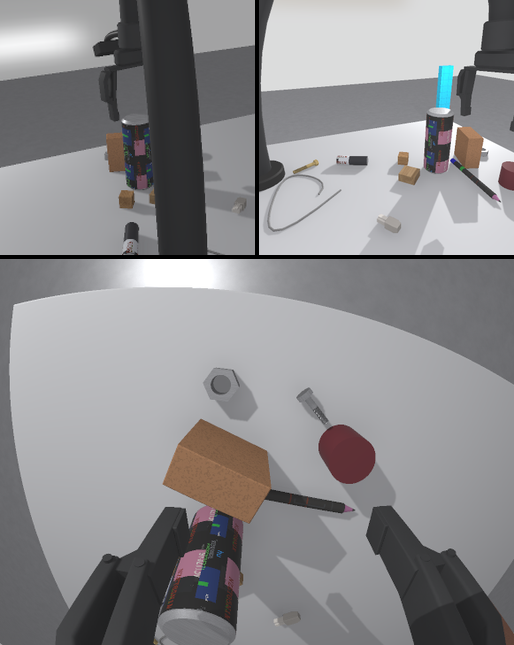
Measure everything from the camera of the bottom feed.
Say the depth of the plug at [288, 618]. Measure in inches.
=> Roughly 12.2 in.
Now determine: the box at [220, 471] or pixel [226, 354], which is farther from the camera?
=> Pixel [226, 354].
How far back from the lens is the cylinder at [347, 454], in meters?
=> Roughly 0.197 m.
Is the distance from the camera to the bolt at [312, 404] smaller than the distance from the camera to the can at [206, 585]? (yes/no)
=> No.
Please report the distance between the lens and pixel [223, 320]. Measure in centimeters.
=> Roughly 19.8 cm.
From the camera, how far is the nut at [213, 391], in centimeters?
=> Roughly 20.7 cm.
